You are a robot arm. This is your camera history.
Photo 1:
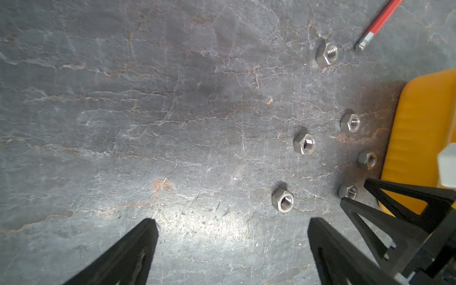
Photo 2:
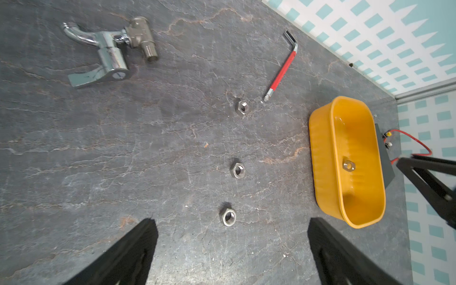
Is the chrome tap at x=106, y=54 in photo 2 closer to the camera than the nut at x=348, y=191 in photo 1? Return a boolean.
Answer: True
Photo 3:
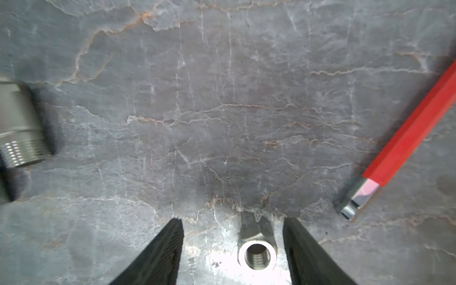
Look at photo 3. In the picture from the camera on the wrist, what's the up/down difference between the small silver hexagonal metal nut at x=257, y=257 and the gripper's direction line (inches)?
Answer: 0.9 in down
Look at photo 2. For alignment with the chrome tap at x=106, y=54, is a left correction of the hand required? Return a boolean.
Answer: True
